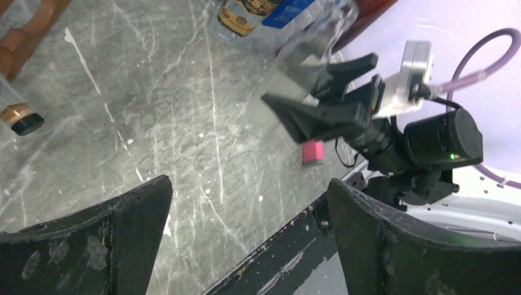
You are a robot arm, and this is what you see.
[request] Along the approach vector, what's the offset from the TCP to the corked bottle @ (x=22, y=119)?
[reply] Along the gripper's pointing direction, the corked bottle @ (x=22, y=119) lies ahead of the fingertips by 11.4 cm.
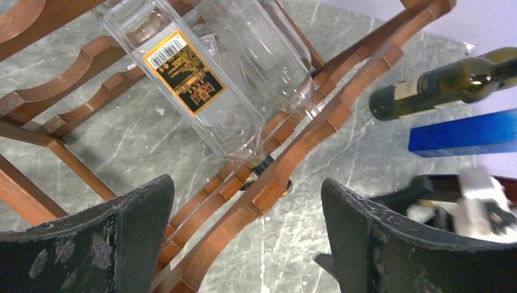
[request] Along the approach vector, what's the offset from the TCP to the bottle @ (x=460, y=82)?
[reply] Along the gripper's pointing direction, the bottle @ (x=460, y=82) lies ahead of the fingertips by 25.9 cm.
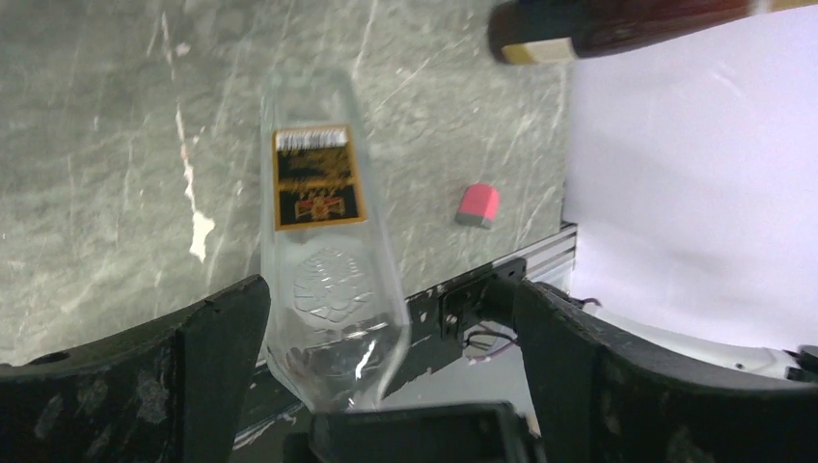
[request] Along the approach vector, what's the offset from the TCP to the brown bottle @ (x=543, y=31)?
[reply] Along the gripper's pointing direction, the brown bottle @ (x=543, y=31) lies ahead of the fingertips by 37.5 cm.
